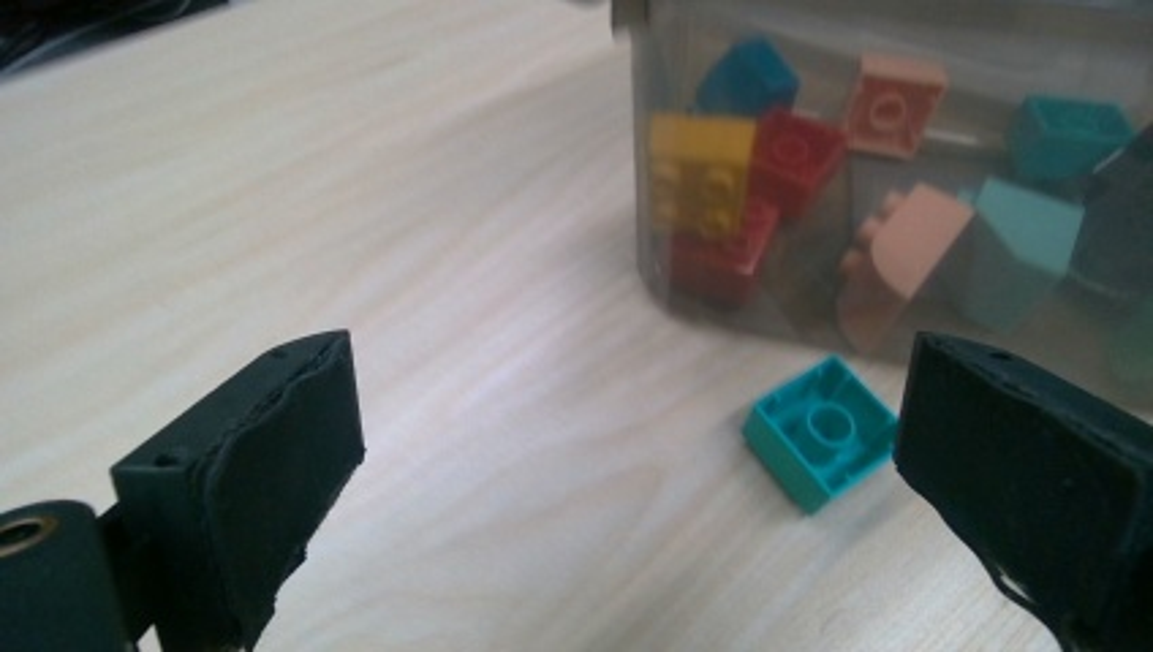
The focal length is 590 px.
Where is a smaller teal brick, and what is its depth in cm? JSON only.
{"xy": [819, 427], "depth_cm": 17.2}
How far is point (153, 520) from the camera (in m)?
0.057
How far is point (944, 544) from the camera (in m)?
0.166
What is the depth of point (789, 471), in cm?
16.5
